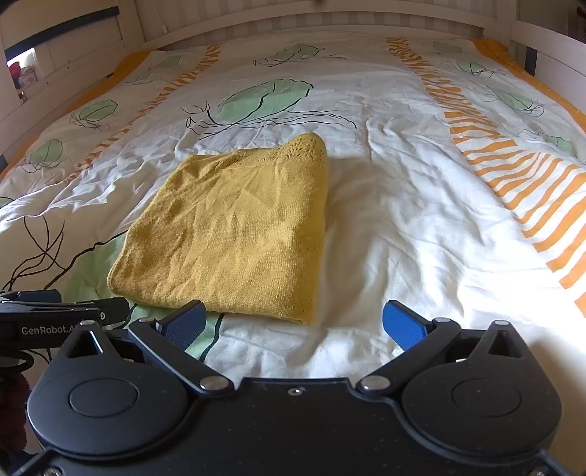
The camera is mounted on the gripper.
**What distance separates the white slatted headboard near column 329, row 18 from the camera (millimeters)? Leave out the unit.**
954

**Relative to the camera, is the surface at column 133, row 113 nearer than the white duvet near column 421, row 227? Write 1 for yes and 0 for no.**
0

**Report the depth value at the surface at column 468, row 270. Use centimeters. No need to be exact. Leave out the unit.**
19

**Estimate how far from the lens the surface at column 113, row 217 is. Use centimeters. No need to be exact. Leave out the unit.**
32

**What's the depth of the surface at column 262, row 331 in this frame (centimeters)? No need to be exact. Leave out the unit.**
19

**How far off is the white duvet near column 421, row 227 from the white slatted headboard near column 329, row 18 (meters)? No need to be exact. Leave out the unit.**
1.25

